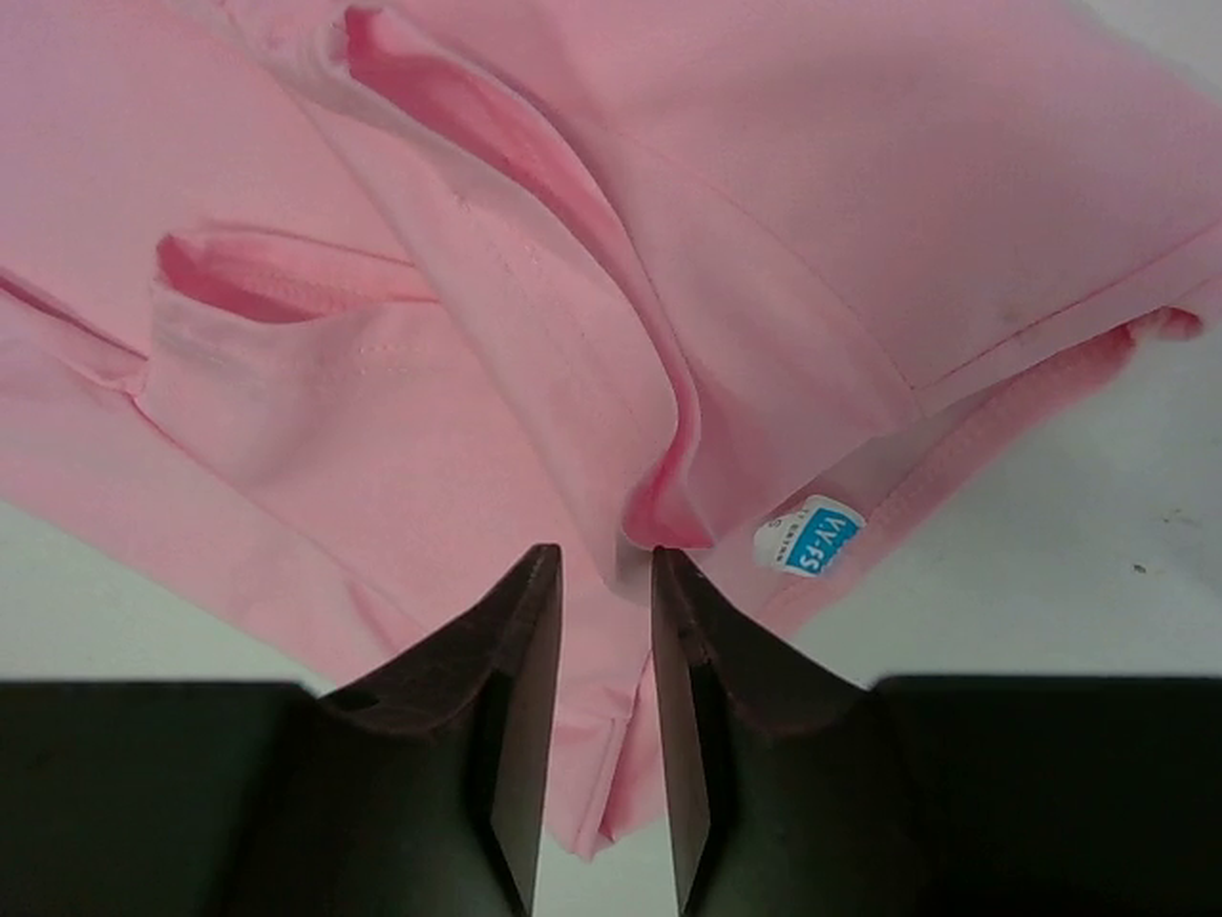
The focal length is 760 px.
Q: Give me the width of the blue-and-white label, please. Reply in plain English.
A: About 2.6 cm across.
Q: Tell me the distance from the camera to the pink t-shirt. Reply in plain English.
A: Depth: 16.7 cm.
